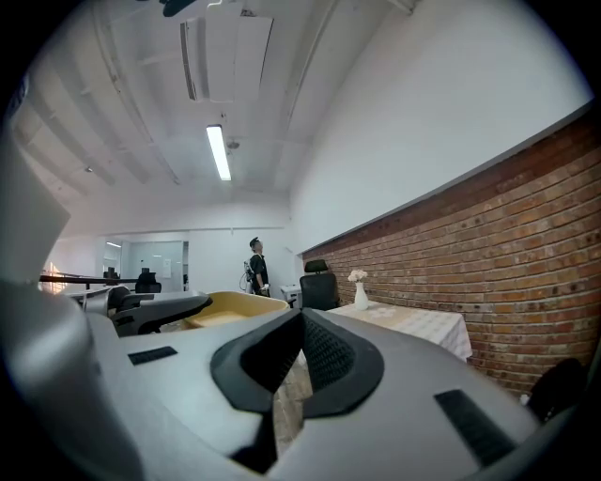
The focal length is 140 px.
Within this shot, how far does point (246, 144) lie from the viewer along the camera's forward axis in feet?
6.95

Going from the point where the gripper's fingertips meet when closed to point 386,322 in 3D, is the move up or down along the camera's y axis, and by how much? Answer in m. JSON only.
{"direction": "down", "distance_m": 0.420}

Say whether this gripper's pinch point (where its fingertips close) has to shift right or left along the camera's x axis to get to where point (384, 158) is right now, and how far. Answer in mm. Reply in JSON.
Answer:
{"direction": "right", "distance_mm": 637}

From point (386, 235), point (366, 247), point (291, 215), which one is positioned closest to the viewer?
point (386, 235)

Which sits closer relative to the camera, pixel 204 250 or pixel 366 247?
pixel 366 247

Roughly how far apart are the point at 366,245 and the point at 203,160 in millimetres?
3308

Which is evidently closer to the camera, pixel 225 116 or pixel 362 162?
pixel 362 162

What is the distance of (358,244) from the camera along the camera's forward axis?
1.50m

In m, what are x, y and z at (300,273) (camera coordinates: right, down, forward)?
(-0.042, 0.847, 3.385)

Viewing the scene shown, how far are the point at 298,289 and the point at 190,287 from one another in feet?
8.05

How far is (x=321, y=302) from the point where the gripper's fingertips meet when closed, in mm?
1926

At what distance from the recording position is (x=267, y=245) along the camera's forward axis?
11.061 ft

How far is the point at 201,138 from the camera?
184.6 cm

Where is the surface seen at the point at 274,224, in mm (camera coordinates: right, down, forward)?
(-685, -378, 3535)

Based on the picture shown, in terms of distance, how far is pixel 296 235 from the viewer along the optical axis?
3286mm

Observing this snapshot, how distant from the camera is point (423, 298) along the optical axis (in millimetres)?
784

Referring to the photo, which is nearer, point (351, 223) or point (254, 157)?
point (351, 223)

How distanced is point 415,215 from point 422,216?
5.4cm

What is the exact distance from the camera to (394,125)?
0.75 metres

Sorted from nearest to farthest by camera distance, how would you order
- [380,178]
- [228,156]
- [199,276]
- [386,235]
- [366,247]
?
1. [380,178]
2. [386,235]
3. [366,247]
4. [228,156]
5. [199,276]

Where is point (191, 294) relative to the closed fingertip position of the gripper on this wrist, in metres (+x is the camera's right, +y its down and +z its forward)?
(-0.122, 0.012, 0.029)

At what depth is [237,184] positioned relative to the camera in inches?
128.15

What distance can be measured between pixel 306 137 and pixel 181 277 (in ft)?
19.23

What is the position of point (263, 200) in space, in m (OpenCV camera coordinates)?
(-1.001, -1.004, 3.566)

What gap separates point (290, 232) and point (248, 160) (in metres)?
1.94

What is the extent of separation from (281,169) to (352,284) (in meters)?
2.65

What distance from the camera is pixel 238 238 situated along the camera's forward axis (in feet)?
10.50
